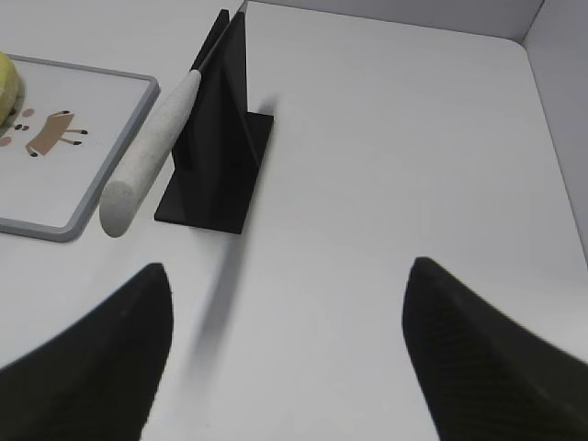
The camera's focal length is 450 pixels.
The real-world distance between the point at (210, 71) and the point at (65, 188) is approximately 18 cm.
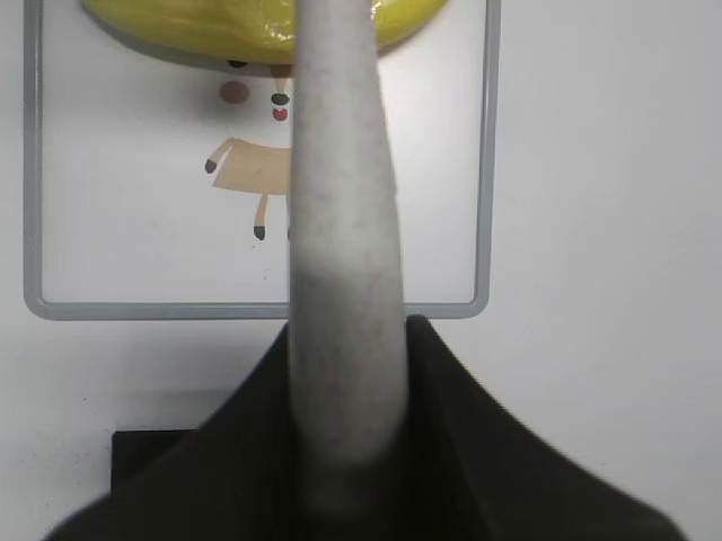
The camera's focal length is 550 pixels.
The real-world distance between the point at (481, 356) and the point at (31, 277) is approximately 23 cm.
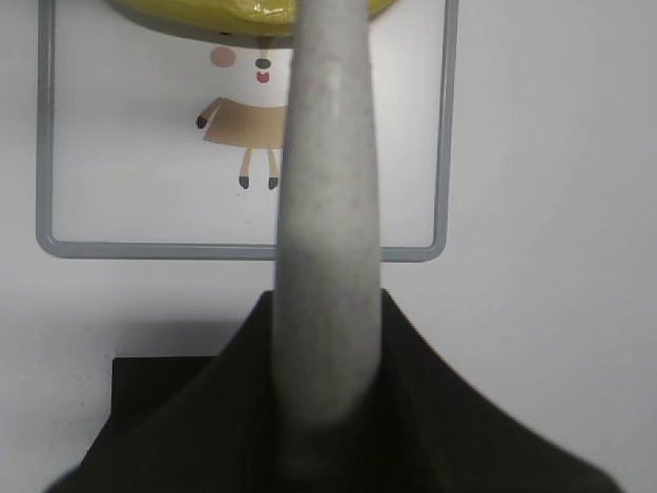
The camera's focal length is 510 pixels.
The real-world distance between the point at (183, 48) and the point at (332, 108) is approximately 22 cm.
